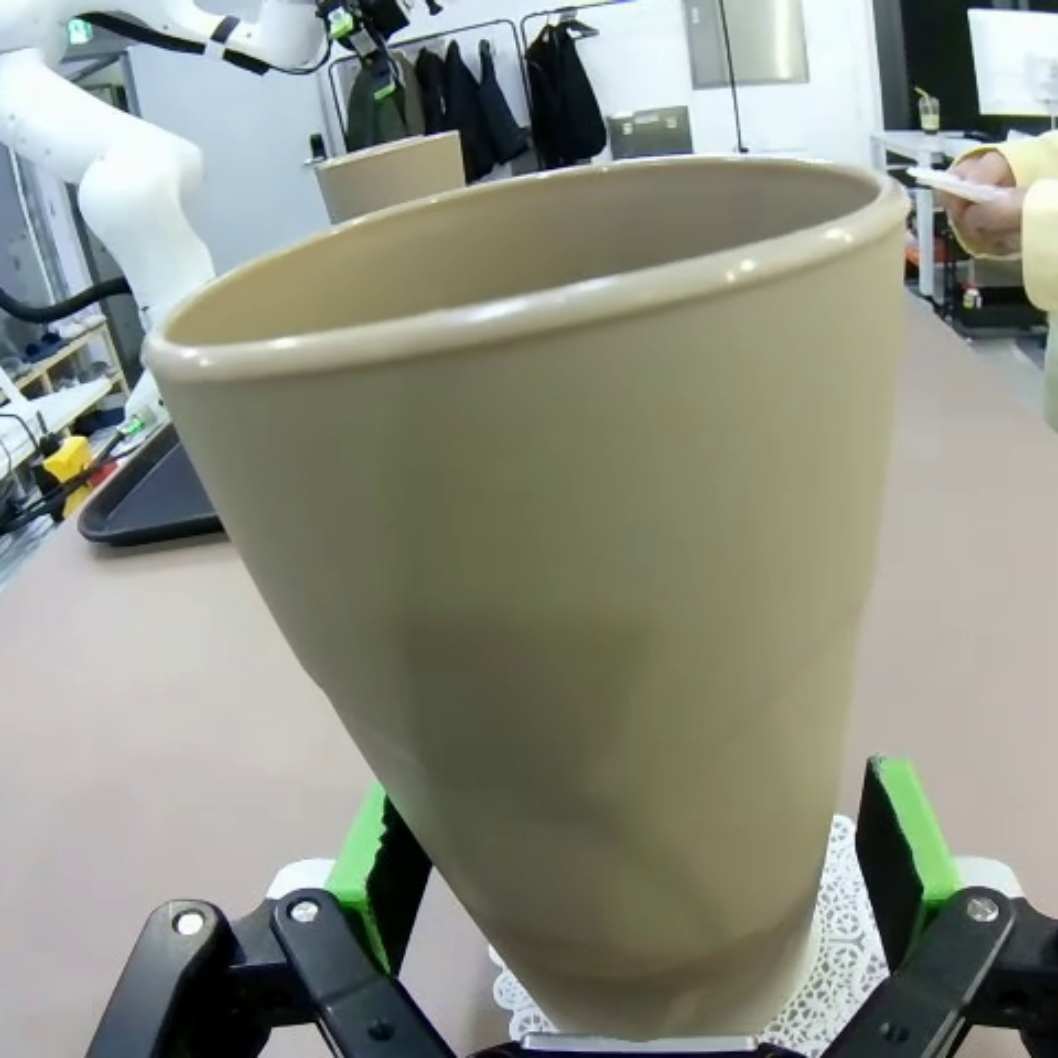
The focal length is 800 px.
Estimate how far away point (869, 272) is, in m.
0.062
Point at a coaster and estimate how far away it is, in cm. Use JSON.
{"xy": [829, 973], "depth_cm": 16.0}
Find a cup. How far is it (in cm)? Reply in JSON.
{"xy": [580, 574], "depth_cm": 6.1}
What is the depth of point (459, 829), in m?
0.089
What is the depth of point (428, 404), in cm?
5.2
